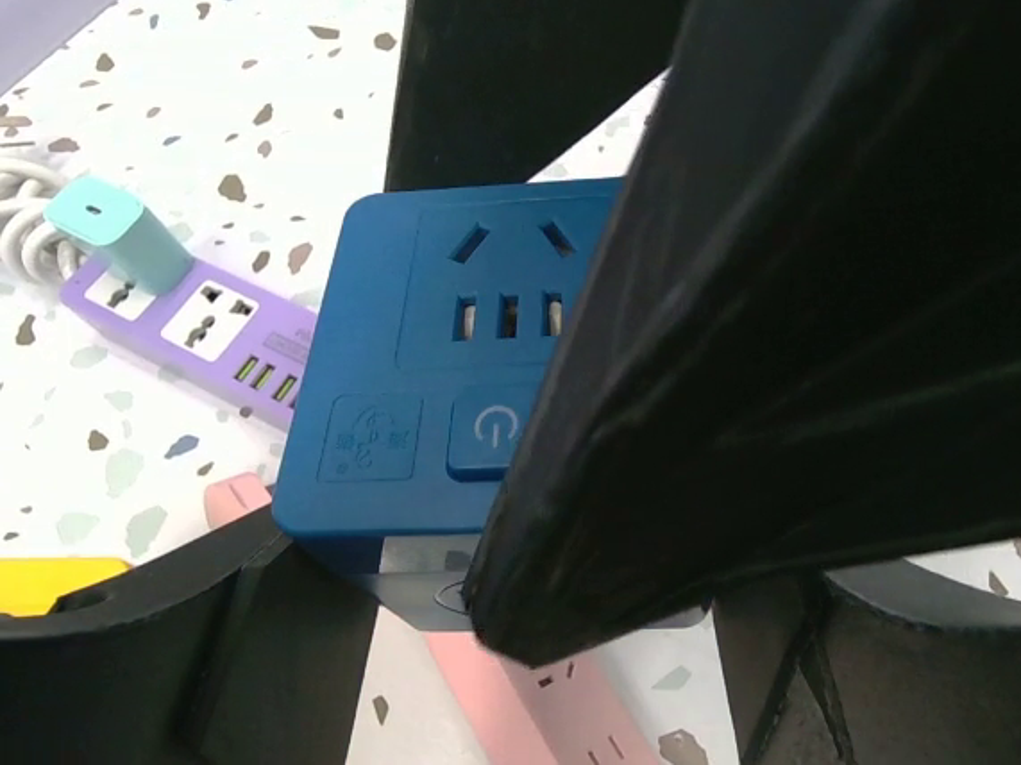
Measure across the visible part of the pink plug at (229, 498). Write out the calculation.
Actual size ≈ 2.4 cm
Endpoints: (206, 509), (261, 484)
Size in the image = √((261 - 206)² + (509 - 484)²) = 60 px
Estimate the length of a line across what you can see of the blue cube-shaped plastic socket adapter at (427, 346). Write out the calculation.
Actual size ≈ 6.1 cm
Endpoints: (343, 571), (487, 188)
Size in the image = √((487 - 343)² + (571 - 188)²) = 409 px
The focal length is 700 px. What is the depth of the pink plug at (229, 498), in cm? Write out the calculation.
Distance = focal length · actual size / size in the image = 700 · 2.4 / 60 = 28.0 cm
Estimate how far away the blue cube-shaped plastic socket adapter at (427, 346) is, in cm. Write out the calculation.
Distance = focal length · actual size / size in the image = 700 · 6.1 / 409 = 10.4 cm
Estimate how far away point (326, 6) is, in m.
0.474
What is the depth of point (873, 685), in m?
0.062
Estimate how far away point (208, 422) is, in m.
0.326
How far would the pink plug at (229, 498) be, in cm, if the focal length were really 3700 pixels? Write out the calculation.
Distance = focal length · actual size / size in the image = 3700 · 2.4 / 60 = 148.0 cm
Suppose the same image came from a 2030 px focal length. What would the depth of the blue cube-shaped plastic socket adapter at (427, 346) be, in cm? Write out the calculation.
Distance = focal length · actual size / size in the image = 2030 · 6.1 / 409 = 30.3 cm
